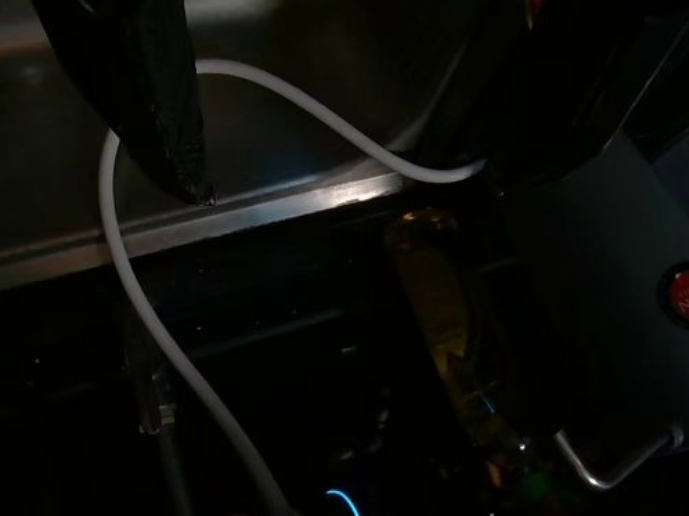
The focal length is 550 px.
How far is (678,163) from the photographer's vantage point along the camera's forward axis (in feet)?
1.815

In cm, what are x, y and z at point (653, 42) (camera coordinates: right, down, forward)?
(3.8, -2.7, 7.1)

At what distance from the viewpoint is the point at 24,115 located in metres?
0.429

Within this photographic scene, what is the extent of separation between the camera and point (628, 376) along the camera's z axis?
1.228 feet

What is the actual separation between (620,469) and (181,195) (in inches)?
11.91

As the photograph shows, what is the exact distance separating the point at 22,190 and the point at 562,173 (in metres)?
0.430

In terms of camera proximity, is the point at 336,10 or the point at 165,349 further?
the point at 336,10

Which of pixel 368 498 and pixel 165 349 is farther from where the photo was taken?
pixel 368 498

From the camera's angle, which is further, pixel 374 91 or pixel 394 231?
pixel 394 231

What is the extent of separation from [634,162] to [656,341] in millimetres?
137

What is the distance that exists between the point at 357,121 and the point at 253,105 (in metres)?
0.094

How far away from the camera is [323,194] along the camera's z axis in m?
0.466

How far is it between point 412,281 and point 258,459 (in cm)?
22.7

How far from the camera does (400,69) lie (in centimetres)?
42.2

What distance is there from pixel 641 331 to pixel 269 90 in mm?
340

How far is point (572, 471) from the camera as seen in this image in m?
0.293

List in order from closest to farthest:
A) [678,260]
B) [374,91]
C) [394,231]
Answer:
[678,260] < [374,91] < [394,231]

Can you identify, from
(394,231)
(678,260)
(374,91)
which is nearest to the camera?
(678,260)

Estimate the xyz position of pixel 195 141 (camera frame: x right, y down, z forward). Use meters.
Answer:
(-0.026, -0.020, 0.092)

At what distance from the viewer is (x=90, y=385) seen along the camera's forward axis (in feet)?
1.563

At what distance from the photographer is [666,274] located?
378 millimetres

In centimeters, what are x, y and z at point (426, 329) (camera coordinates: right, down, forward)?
(7.1, 6.4, 49.3)

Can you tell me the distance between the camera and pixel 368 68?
441mm
